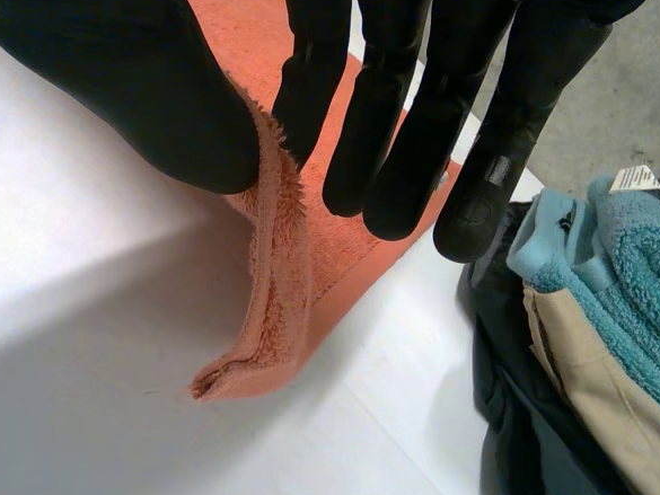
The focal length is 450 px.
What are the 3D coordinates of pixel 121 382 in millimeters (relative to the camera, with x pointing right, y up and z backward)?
(-68, -44, -144)

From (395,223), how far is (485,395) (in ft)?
0.533

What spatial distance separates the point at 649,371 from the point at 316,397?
0.167 m

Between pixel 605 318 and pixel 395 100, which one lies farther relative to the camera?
pixel 605 318

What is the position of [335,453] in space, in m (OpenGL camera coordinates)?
(0.002, -0.081, -0.174)

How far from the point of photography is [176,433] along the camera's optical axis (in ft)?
0.475

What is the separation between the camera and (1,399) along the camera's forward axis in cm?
12.4

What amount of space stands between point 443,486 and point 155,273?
0.154 metres

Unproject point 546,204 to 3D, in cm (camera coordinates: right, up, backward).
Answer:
(16.0, 3.2, -32.9)

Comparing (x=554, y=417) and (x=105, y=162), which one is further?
(x=554, y=417)

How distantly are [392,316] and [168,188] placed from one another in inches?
5.24

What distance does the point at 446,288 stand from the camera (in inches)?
11.63

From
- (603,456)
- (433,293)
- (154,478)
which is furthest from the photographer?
(433,293)

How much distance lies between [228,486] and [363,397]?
7.4 cm

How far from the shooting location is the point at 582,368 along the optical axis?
0.709ft

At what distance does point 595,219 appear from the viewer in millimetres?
306

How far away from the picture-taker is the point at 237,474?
14.8cm

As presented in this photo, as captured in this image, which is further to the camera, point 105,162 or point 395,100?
point 105,162

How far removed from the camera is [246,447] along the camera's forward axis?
0.156 metres

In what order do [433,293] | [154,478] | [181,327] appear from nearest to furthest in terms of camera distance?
[154,478] < [181,327] < [433,293]

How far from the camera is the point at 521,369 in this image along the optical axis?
0.247m

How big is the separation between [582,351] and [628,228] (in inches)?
2.55

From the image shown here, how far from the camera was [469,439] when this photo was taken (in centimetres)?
22.1
